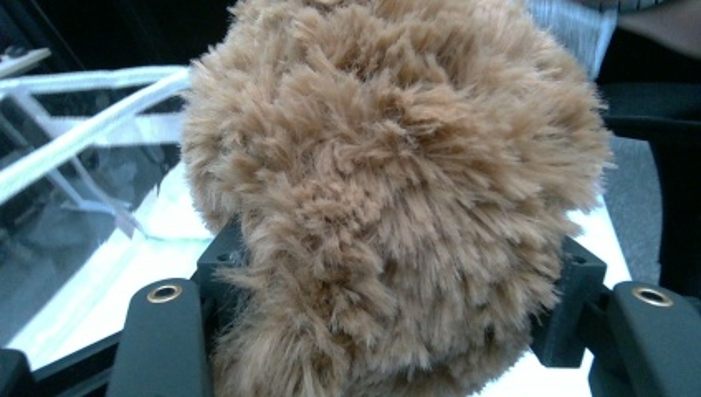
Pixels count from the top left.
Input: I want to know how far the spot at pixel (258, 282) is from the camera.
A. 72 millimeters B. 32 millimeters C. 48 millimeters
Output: A
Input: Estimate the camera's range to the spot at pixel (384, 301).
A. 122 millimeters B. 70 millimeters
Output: B
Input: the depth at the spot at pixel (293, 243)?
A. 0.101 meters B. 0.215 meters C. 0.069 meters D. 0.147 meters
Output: C
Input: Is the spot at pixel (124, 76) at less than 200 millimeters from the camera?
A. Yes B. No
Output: B
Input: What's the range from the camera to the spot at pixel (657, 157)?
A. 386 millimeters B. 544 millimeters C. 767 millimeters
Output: A
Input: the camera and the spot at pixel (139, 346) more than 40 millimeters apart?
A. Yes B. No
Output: A
